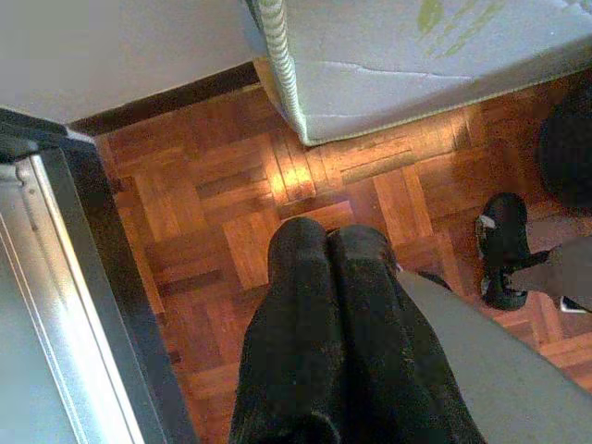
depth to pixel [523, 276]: 57.4 centimeters.
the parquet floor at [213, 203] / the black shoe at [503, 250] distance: 50.1 centimeters.
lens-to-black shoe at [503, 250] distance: 62.7 centimeters.
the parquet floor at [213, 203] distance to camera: 67.1 centimeters.
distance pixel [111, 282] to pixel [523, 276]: 63.9 centimeters.
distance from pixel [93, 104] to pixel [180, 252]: 27.8 centimeters.
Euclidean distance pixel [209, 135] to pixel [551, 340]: 70.4 centimeters.
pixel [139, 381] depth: 60.2 centimeters.
